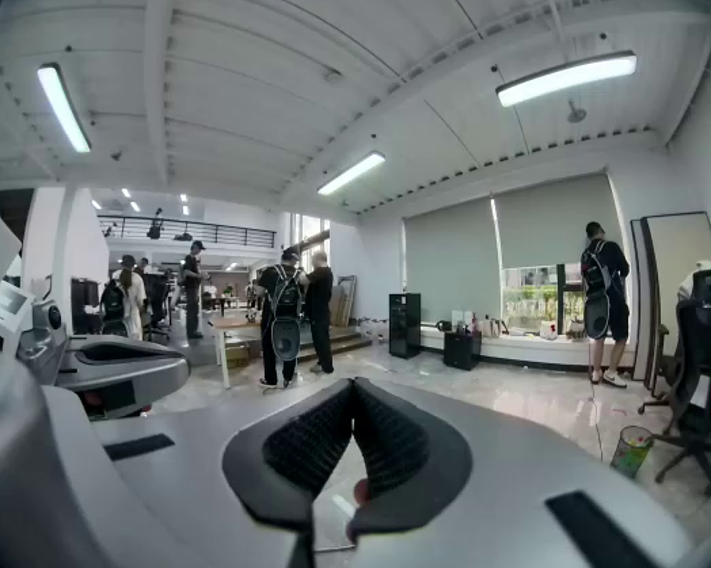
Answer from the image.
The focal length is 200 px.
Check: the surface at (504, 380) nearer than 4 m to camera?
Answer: Yes
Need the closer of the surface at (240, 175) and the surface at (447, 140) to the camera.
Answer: The surface at (447, 140)
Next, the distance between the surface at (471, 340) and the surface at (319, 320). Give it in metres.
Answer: 2.02 m
